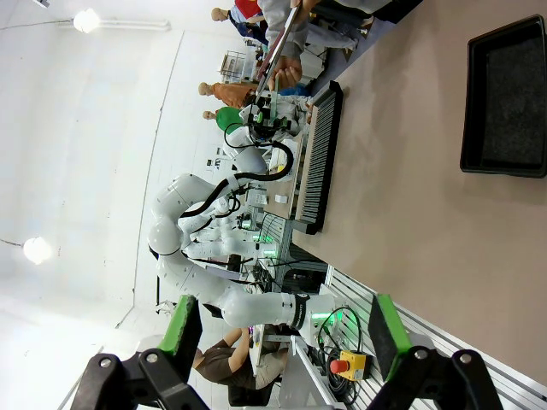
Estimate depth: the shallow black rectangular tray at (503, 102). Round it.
11 inches
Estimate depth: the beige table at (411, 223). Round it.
19 inches
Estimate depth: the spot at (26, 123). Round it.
167 inches
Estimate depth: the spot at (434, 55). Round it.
18 inches
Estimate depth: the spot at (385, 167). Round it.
23 inches
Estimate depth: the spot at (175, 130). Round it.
209 inches
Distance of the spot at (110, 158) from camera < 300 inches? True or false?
True
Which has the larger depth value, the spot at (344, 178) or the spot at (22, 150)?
The spot at (22, 150)
